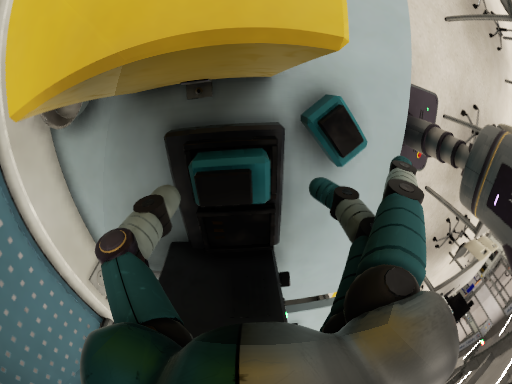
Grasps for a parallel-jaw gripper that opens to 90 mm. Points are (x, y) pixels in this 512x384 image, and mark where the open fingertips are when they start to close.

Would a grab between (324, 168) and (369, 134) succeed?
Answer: Yes

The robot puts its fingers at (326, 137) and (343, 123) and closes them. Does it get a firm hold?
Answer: No

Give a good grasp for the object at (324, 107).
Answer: [[313, 148], [355, 113]]

